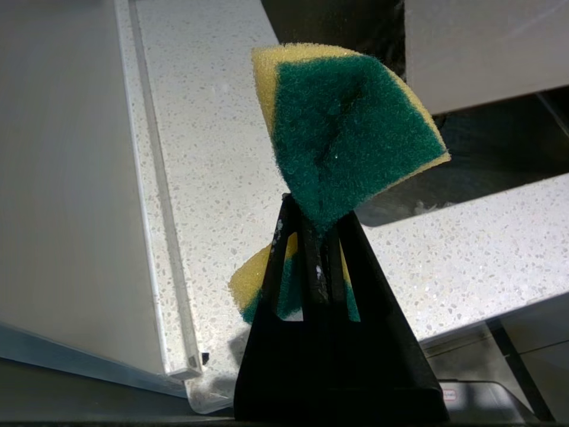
**What's the range from the camera to the surface at (478, 215)? I need it in cm.**
33.8 cm

**From where this photo was taken, how far away is the surface at (494, 299)? I need it in cm.**
30.5 cm

**Length of the straight line joining the surface at (478, 215) and the surface at (434, 251)? I need it in cm.**
5.5 cm

**Can you tell how far the surface at (434, 251) is from the camera? I need it in cm.**
32.5 cm

**i need the depth for the surface at (453, 214)
I need it in cm.**
33.9 cm

